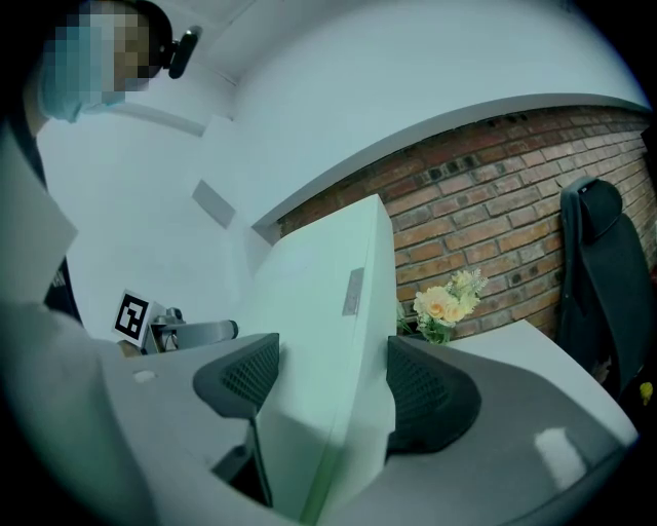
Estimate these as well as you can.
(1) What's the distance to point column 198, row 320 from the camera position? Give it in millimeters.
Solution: Somewhere near 474 mm.
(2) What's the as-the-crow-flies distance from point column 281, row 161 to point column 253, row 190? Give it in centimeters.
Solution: ~19.7 cm
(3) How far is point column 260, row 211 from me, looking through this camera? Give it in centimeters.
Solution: Estimated at 60.8 cm.
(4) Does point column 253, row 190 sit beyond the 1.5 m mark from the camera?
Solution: No.
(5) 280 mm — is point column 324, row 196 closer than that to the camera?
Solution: No.
